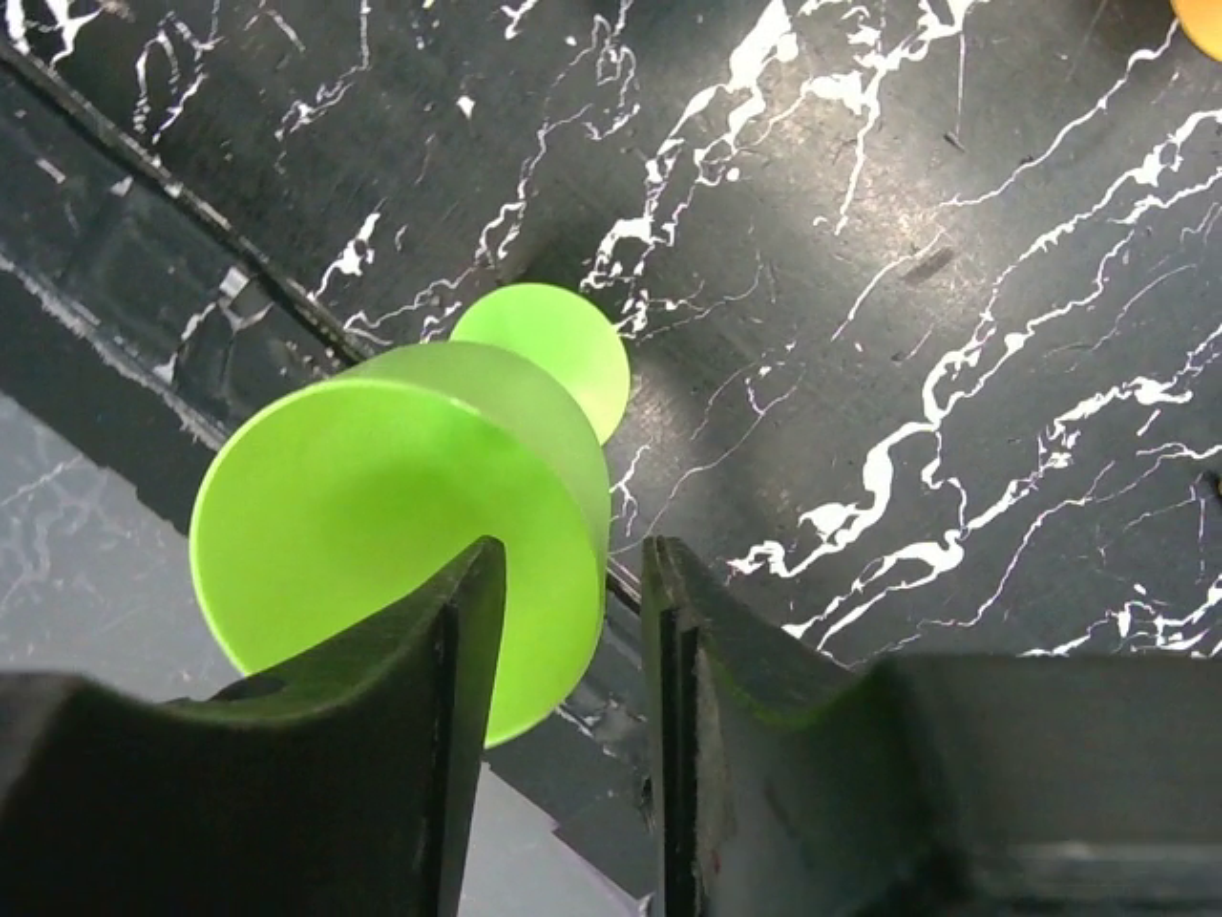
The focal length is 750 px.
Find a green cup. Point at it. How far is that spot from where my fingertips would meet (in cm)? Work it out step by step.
Where the fingertips would meet: pixel (571, 550), depth ≈ 14.9 cm
Green cup: pixel (363, 478), depth ≈ 16.6 cm
Forward = object depth - fingertip depth = 16.6 - 14.9 = 1.7 cm
Right of the fingertips ≈ -4.7 cm
Down from the fingertips ≈ -1.4 cm
Total distance = sqrt(forward^2 + right^2 + down^2) = sqrt(1.7^2 + (-4.7)^2 + (-1.4)^2) = 5.2 cm
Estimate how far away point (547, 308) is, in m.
0.288
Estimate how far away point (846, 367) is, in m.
0.288
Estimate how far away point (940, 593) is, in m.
0.319
